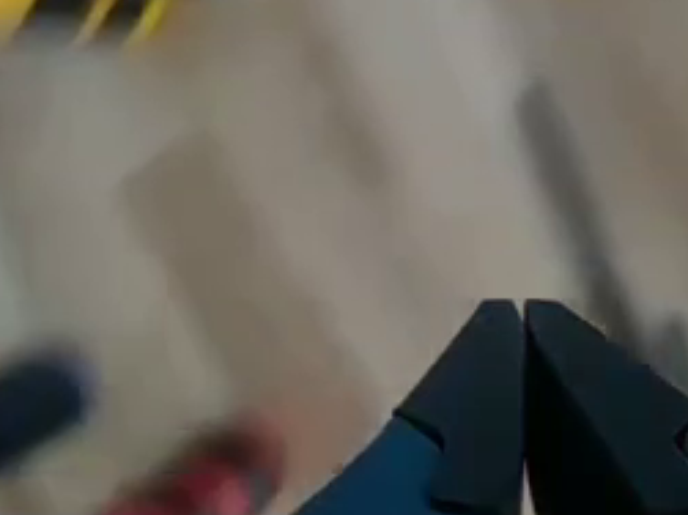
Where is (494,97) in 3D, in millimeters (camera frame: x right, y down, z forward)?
(44, -47, 252)

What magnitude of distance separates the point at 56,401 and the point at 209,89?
11.3 cm

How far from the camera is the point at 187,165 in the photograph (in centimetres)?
29.0

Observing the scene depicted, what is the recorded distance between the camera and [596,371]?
0.264ft

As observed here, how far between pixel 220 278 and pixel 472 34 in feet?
0.372

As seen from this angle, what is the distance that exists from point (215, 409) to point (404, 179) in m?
0.102

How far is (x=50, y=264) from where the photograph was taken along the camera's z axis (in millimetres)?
314

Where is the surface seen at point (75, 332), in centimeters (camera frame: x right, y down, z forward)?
(-9.1, 2.5, 31.6)

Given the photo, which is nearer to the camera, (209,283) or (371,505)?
(371,505)

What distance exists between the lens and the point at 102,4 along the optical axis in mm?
250

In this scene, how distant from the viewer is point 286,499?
0.988 feet

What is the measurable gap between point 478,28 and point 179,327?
0.139 meters

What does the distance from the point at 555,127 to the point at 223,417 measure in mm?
145

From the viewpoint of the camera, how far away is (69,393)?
1.007ft

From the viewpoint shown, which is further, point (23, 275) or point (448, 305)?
point (23, 275)

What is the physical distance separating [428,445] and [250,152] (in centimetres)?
22.2

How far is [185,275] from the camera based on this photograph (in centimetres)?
29.8

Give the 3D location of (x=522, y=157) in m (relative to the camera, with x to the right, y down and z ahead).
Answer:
(0.053, -0.029, 0.253)

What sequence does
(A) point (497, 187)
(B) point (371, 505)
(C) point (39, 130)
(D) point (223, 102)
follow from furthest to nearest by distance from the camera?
1. (C) point (39, 130)
2. (D) point (223, 102)
3. (A) point (497, 187)
4. (B) point (371, 505)

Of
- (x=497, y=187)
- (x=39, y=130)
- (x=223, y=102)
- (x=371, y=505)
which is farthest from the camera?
(x=39, y=130)

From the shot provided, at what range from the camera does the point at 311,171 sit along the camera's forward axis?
10.86 inches

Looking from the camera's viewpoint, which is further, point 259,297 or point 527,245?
point 259,297

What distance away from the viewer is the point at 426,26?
0.835 feet
